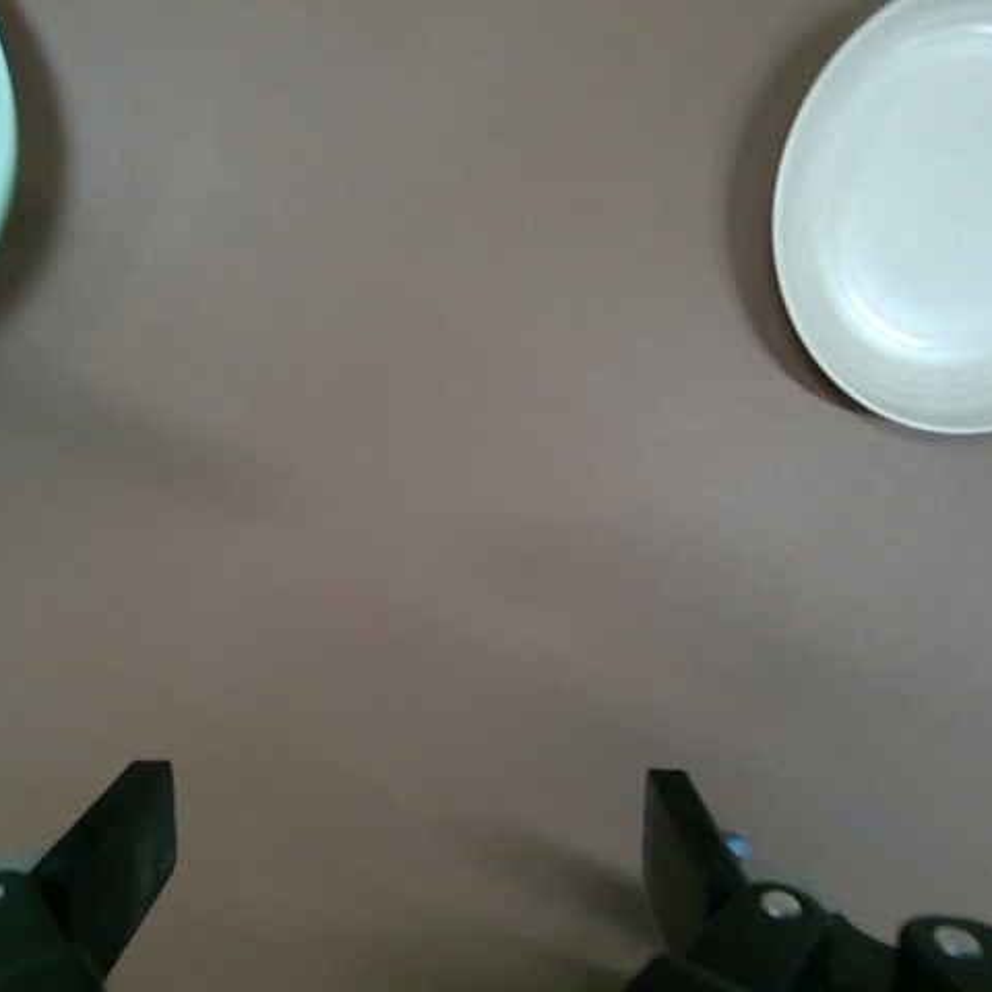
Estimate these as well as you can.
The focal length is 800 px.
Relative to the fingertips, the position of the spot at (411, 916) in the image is lower.
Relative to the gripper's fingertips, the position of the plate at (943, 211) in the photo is higher.
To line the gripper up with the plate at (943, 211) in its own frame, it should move 23.5 cm to the right and 18.0 cm up.
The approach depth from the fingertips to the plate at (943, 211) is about 22.3 cm.
